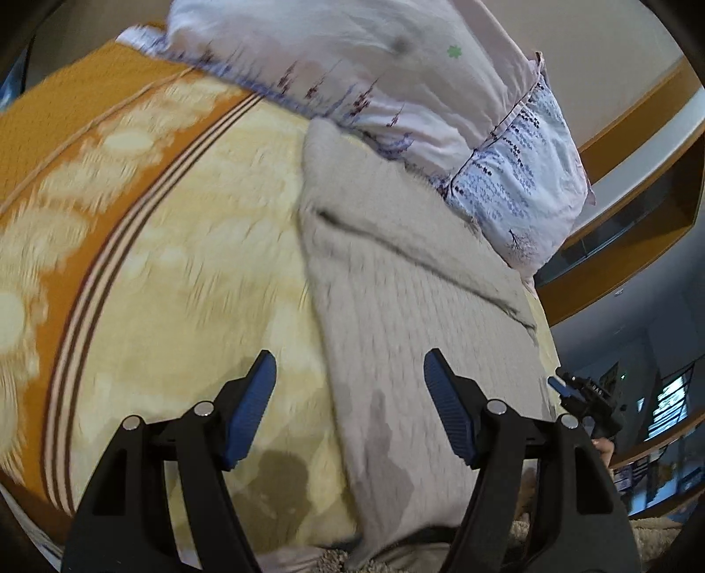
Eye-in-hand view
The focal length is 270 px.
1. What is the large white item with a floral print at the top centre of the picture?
A pillow
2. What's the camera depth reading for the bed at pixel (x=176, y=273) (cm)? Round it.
11 centimeters
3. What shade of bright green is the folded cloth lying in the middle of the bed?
It's not green; it's greyish beige.
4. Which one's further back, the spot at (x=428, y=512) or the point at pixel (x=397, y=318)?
The point at pixel (x=397, y=318)
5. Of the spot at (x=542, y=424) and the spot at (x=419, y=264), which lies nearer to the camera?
The spot at (x=542, y=424)
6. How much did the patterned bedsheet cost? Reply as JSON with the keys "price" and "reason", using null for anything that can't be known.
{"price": null, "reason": "The photo can't show what the bedsheet cost."}
